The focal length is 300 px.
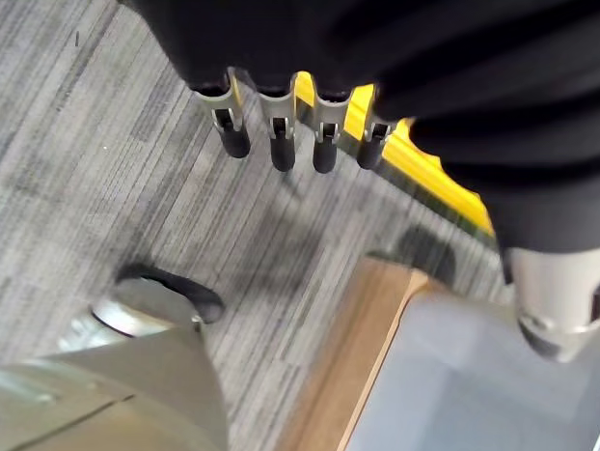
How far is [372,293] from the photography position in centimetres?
55.4

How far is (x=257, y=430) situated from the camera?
59.8 cm

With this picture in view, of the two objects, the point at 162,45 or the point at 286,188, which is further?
the point at 286,188

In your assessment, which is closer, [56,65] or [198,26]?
[198,26]

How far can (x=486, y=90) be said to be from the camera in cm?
5.4

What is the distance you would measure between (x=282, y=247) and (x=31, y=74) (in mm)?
482

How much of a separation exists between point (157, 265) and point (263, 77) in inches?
20.81

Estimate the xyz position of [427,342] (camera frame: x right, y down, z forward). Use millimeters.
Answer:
(178, 162, 408)

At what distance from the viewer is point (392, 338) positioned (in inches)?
18.64

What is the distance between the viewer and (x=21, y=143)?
48.4 cm

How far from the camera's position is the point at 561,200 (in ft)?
0.202

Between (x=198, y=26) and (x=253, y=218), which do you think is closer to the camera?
(x=198, y=26)

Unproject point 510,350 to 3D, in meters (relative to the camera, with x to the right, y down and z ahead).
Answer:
(0.220, 0.130, 0.303)

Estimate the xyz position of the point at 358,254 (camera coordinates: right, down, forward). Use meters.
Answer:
(0.129, 0.064, 0.657)

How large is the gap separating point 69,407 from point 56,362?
2.01 inches

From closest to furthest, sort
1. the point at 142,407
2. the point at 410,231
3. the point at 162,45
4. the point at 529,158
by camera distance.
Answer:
the point at 529,158 → the point at 162,45 → the point at 142,407 → the point at 410,231

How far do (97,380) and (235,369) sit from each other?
41.8 cm

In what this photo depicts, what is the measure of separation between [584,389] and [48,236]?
692 millimetres

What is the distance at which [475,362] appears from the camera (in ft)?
1.093

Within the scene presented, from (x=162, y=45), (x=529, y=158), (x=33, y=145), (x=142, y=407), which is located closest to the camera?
(x=529, y=158)

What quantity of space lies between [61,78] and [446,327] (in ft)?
2.252

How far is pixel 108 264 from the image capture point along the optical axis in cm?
51.9

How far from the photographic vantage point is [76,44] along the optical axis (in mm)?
509
